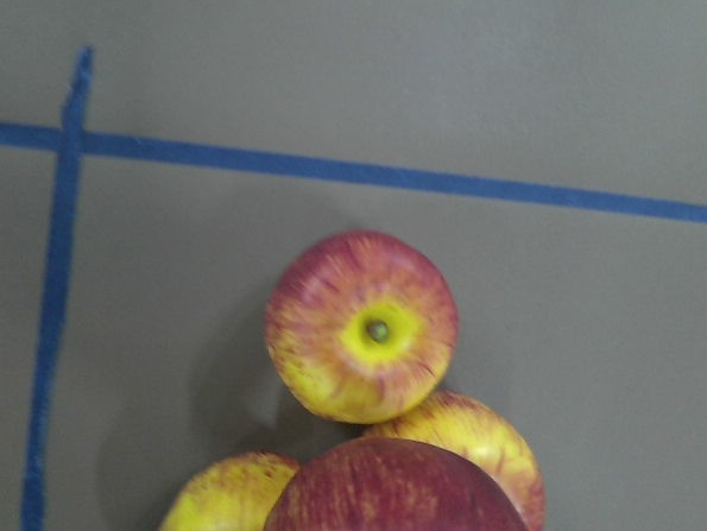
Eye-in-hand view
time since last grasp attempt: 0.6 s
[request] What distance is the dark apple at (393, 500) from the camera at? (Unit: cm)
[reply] 12.9 cm.
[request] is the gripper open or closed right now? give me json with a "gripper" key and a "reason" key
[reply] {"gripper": "unknown", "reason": "no part of the gripper is visible in the photo"}
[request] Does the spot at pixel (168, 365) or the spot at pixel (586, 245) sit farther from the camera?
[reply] The spot at pixel (586, 245).
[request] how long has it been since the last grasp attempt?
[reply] 0.6 s
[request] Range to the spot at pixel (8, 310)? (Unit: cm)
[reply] 21.7 cm.
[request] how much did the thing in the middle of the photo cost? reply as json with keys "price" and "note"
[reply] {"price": null, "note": "can't tell the price from a photo"}
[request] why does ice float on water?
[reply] ice is less dense than liquid water because its molecules spread out as it freezes.
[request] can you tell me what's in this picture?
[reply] a few red and yellow apples sit bunched together on a plain grey surface, with two strips of blue tape crossing near the upper left.
